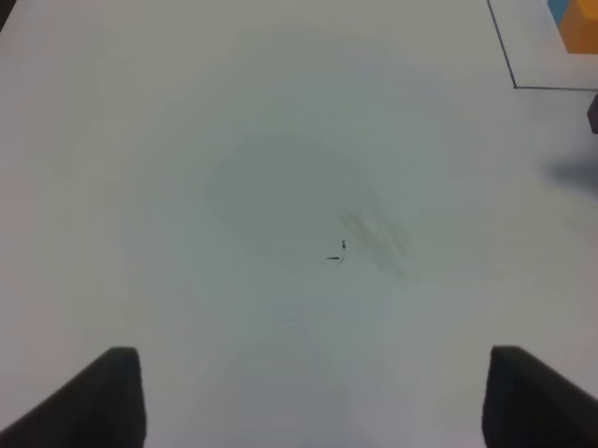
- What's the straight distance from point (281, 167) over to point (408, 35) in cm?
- 19.9 centimeters
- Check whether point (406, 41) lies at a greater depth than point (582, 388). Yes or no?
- yes
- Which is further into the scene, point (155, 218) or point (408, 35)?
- point (408, 35)
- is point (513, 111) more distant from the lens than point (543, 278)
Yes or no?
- yes
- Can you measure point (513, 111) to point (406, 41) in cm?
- 12.0 centimeters
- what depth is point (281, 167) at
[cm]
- 44.7 centimeters
